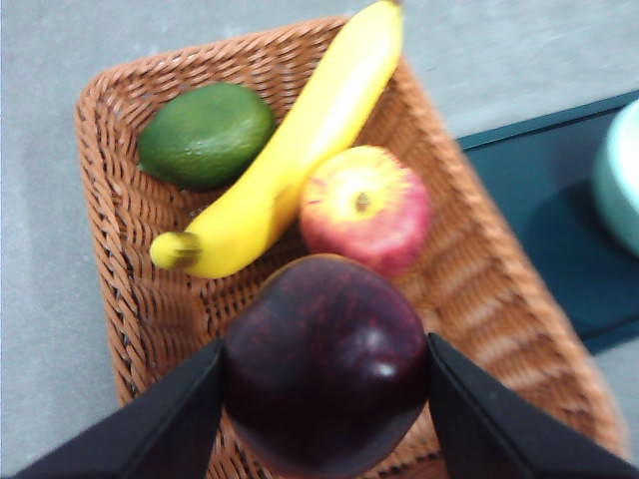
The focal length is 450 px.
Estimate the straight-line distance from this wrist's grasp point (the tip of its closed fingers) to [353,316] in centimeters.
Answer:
2.7

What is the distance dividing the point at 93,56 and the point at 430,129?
27.8 centimetres

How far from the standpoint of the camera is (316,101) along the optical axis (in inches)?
9.96

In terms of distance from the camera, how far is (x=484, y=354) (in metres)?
0.24

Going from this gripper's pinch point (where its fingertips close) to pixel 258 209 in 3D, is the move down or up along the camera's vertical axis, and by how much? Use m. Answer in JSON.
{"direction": "up", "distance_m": 0.046}

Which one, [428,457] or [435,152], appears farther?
[435,152]

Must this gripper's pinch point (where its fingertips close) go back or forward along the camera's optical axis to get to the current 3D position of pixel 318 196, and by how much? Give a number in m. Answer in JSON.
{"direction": "forward", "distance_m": 0.103}

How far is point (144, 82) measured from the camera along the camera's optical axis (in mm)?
277

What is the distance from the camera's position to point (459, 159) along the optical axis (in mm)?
249

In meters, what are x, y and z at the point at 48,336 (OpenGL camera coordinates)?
(-0.161, -0.056, -0.263)

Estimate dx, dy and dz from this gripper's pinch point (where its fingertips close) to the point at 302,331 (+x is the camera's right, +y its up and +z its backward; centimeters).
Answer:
(-0.6, 1.0, 2.5)

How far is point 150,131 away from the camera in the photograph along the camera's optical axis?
26.4 centimetres

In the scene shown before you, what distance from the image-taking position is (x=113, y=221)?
22.7 centimetres

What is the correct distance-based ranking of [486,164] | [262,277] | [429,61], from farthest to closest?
[429,61] → [486,164] → [262,277]

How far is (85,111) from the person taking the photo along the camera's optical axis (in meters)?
0.26

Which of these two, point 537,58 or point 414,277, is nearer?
point 414,277

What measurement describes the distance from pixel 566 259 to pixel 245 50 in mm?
241

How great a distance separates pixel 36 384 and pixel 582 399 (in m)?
0.28

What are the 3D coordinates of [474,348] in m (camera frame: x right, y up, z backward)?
(0.079, -0.058, -0.242)

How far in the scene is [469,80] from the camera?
0.36m

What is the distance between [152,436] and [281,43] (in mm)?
262

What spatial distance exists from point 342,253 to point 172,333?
96 millimetres

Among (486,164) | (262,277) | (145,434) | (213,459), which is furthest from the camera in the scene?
(486,164)

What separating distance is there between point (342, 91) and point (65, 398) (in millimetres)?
226

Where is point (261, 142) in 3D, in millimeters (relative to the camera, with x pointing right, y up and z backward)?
(-39, 57, -266)

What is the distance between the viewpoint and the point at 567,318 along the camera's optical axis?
0.892ft

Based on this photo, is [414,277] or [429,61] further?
[429,61]
